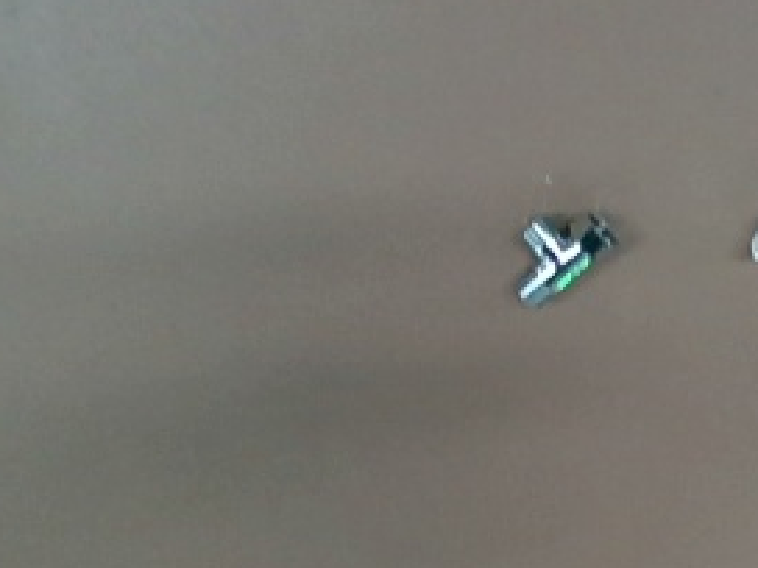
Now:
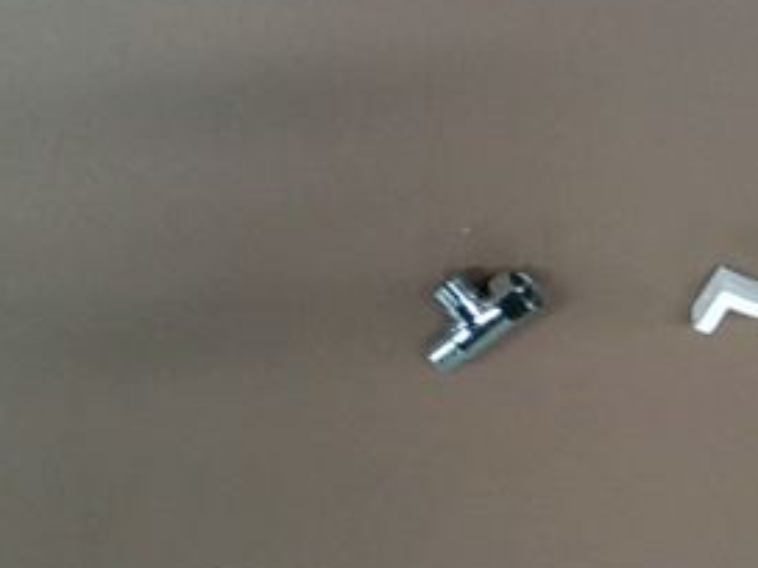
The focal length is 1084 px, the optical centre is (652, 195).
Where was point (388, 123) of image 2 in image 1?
[482, 84]
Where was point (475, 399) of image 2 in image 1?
[558, 334]
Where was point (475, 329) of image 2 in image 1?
[558, 267]
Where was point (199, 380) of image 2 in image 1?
[313, 323]
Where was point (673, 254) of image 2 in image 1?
[732, 194]
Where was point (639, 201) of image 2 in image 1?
[702, 147]
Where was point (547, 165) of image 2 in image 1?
[620, 117]
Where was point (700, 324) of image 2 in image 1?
out of view
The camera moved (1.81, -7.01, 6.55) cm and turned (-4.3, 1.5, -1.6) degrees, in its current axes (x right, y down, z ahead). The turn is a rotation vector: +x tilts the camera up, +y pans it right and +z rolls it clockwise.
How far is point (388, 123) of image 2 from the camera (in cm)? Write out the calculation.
In image 1: (482, 84)
Lens distortion: small
With the camera's turn undone = (482, 84) rotated by (4.3, -1.5, 1.6) degrees = (455, -5)
Parallax in y = -5 - 123 = -128 px
Pixels from centre = -5 - 195 = -200 px
Depth = (focal length * move down - pixels from centre * move ahead) / parallax = (1084 * (-7.01) - (-200) * 6.55) / (-128) = (-7598.84 - (-1310)) / (-128) = -6288.84 / (-128) = 49.1 cm
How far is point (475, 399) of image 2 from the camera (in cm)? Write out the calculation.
In image 1: (558, 334)
Lens distortion: small
With the camera's turn undone = (558, 334) rotated by (4.3, -1.5, 1.6) degrees = (527, 249)
Parallax in y = 249 - 399 = -150 px
Pixels from centre = 249 - 195 = 54 px
Depth = (focal length * move down - pixels from centre * move ahead) / parallax = (1084 * (-7.01) - 54 * 6.55) / (-150) = (-7598.84 - 353.7) / (-150) = -7952.54 / (-150) = 53.0 cm
